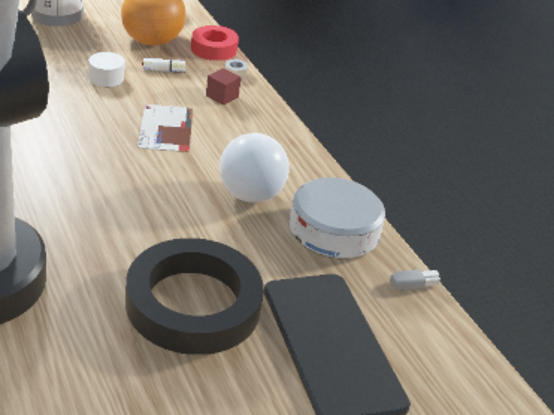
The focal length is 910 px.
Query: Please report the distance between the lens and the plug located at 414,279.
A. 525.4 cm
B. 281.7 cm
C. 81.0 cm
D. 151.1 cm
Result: C. 81.0 cm
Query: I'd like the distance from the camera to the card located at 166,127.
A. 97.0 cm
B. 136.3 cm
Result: A. 97.0 cm
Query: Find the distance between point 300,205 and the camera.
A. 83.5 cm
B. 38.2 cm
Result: A. 83.5 cm
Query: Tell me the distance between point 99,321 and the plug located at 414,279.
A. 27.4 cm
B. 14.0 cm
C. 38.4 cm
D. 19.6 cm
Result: A. 27.4 cm
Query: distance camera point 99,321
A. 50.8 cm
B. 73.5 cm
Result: B. 73.5 cm
